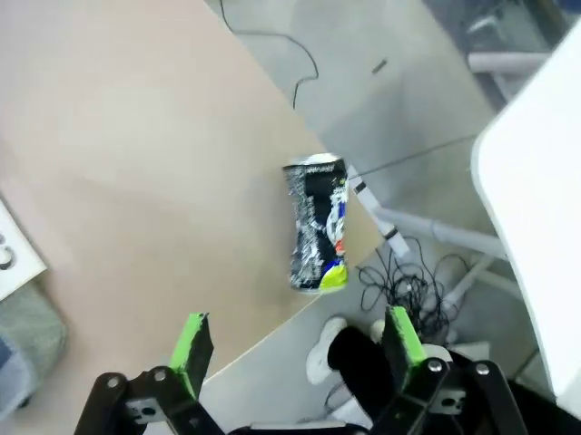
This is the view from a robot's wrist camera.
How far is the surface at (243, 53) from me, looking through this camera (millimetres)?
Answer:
Approx. 273 mm.
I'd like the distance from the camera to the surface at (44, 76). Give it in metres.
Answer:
Approx. 0.239 m.
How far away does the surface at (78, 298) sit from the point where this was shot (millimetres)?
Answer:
Approx. 272 mm.
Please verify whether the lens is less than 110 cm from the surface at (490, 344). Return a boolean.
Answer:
False
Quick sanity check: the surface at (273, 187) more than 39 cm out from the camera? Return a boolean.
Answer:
False
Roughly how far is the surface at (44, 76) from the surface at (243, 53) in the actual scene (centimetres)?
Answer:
Approx. 20.9 cm.
